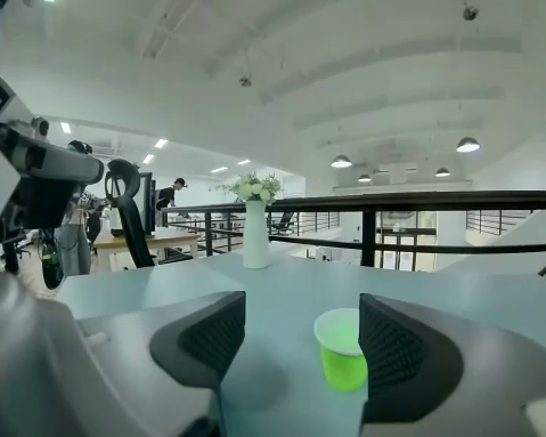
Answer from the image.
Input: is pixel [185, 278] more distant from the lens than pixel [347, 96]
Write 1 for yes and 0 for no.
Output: 0
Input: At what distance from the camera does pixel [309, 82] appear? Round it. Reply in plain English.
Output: Measured from the camera, pixel [309, 82] is 3.0 metres away.
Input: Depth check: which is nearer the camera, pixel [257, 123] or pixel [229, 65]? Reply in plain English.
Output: Between pixel [257, 123] and pixel [229, 65], the one that comes first in depth is pixel [229, 65].
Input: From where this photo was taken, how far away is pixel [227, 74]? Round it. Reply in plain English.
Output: Pixel [227, 74] has a depth from the camera of 2.8 metres.
